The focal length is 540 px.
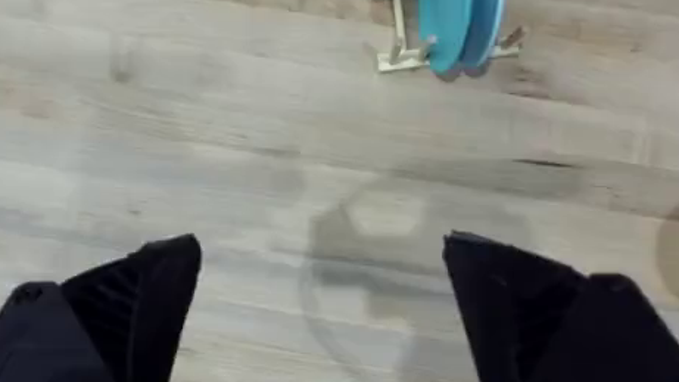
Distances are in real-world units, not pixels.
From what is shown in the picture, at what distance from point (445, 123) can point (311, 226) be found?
0.159 meters

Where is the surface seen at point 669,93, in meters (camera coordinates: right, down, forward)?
(0.302, -0.089, 0.509)

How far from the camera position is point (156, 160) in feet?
1.684

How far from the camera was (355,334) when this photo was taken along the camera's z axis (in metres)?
0.512

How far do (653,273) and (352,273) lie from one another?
0.914 feet

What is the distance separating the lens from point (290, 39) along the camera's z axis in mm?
512

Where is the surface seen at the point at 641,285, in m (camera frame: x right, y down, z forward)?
(0.281, 0.088, 0.510)

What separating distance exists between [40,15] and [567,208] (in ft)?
1.752

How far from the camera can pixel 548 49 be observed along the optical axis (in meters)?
0.510

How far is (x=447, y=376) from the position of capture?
1.679ft

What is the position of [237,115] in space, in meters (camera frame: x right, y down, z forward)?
(-0.097, -0.071, 0.513)

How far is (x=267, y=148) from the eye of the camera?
51.2 centimetres

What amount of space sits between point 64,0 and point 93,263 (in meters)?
0.255

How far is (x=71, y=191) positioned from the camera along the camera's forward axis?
0.514 m

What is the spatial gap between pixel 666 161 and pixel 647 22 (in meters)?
0.128

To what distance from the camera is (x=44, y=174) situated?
51.4 cm

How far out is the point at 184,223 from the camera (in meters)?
0.513

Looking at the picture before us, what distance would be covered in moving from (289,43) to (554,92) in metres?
0.250
